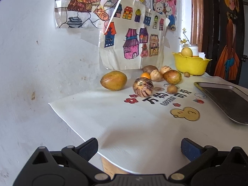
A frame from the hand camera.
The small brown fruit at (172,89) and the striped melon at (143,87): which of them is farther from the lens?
The small brown fruit.
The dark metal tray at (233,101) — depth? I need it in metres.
0.332 metres.
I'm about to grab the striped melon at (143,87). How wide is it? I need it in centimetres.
5.1 centimetres.
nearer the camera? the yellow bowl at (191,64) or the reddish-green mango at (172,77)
The reddish-green mango.
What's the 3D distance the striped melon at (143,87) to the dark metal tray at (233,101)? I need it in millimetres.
291 millimetres.
